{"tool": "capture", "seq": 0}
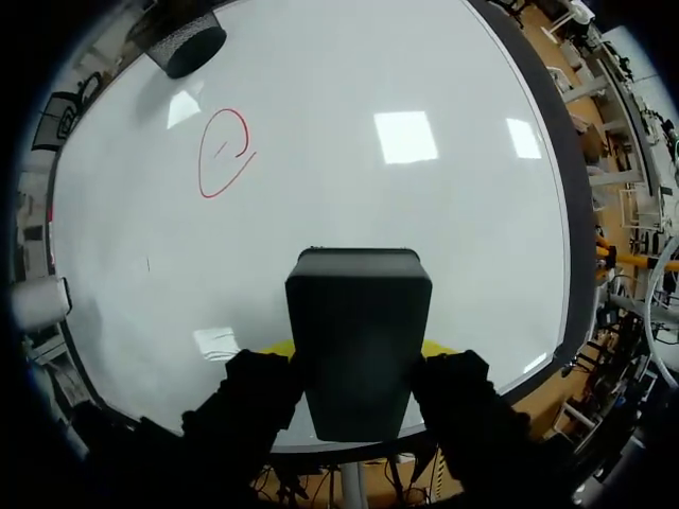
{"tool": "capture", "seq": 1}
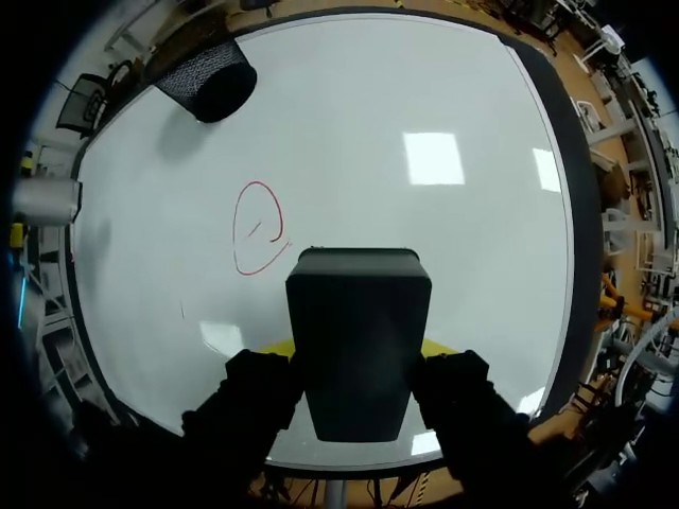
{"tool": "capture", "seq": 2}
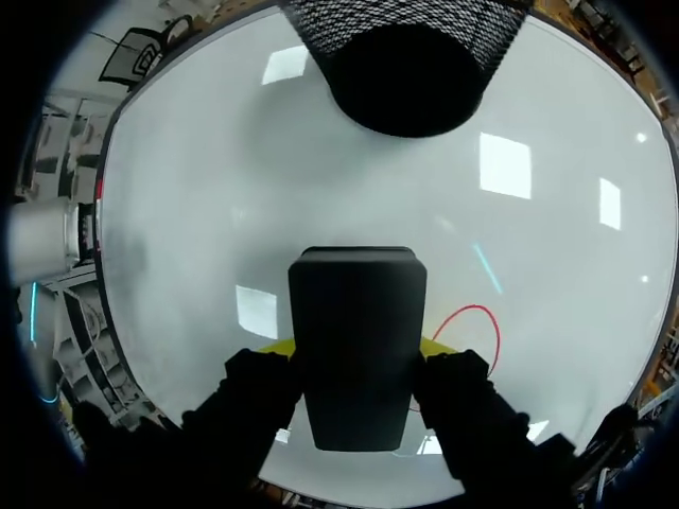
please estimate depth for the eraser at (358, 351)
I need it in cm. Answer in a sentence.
The camera's distance to the eraser at (358, 351) comes out to 8 cm.
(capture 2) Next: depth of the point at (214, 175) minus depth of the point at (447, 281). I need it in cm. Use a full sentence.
How much farther the point at (214, 175) is than the point at (447, 281) from the camera: 2 cm.
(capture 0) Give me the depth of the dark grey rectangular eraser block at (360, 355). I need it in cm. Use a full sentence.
The dark grey rectangular eraser block at (360, 355) has a depth from the camera of 8 cm.
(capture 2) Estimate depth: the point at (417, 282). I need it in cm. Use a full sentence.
The camera is separated from the point at (417, 282) by 8 cm.
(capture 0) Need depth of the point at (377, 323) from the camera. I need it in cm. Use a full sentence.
Measured from the camera, the point at (377, 323) is 7 cm away.
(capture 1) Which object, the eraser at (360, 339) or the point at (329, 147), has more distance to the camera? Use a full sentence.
Given the eraser at (360, 339) and the point at (329, 147), the farther one from the lens is the point at (329, 147).
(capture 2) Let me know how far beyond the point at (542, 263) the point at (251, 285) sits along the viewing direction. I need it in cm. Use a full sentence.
The depth gap between the point at (542, 263) and the farther point at (251, 285) is 4 cm.
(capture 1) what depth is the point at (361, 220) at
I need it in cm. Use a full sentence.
Relative to the camera, the point at (361, 220) sits at a depth of 17 cm.
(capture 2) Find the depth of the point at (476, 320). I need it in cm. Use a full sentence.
Along the camera's viewing axis, the point at (476, 320) is 10 cm out.
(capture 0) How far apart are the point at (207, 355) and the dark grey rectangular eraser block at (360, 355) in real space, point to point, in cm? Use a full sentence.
The distance from the point at (207, 355) to the dark grey rectangular eraser block at (360, 355) is 17 cm.
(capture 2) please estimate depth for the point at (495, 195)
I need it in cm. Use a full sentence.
Judging by eye, the point at (495, 195) is 9 cm from the camera.
